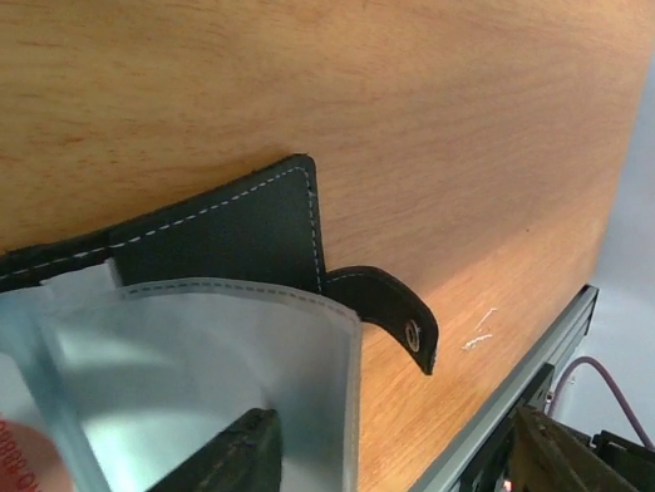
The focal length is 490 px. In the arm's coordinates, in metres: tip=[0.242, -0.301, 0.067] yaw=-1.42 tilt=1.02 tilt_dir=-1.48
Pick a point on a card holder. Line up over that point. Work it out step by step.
Card holder: pixel (234, 235)
Where the gripper would land: (329, 403)
Gap right in the image ~ 0.009 m, after correcting for the viewing angle (in raw pixels, the point is left of the landing spot)
Gap up in the image ~ 0.027 m
Image right, in the arm's axes = (cos(yaw), sin(yaw)) = (cos(-1.42), sin(-1.42)) = (0.150, -0.989)
Image up, in the arm's axes = (-sin(yaw), cos(yaw)) = (0.989, 0.150)
Move = gap right * image right + gap up * image up = 0.009 * (0.150, -0.989) + 0.027 * (0.989, 0.150) = (0.028, -0.005) m
Goal = tip + move = (0.242, -0.301) + (0.028, -0.005) = (0.270, -0.306) m
Distance to move = sqrt(0.028**2 + (-0.005)**2) = 0.028 m
Lined up to begin with (within 0.02 m)? 0.028 >= 0.02, so no
